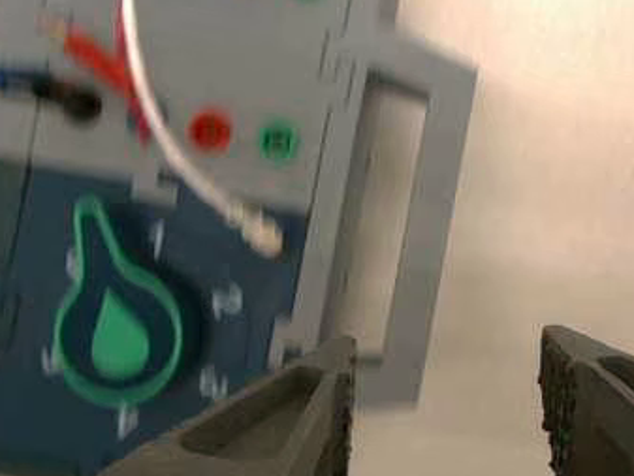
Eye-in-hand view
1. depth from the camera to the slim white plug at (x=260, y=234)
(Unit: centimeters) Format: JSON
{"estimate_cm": 25.2}
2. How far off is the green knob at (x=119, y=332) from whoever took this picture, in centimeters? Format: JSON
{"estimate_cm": 25.9}
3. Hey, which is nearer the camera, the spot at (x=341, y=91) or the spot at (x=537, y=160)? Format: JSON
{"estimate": "spot at (x=341, y=91)"}
